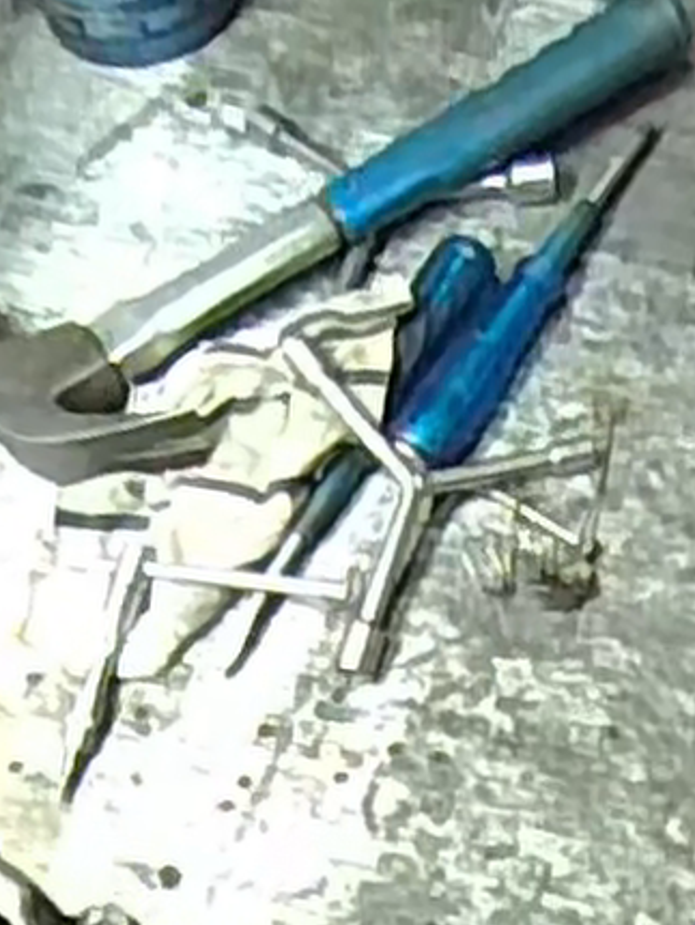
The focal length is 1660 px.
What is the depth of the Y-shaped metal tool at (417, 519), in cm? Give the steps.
Edges: (281, 346), (588, 566)
Real size parallel to the image plane ≈ 13.6 cm
Apparent size = √((588 − 281)² + (566 − 346)²) = 378 px
Distance = focal length × real size / apparent size = 1660 × 13.6 / 378 = 59.7 cm
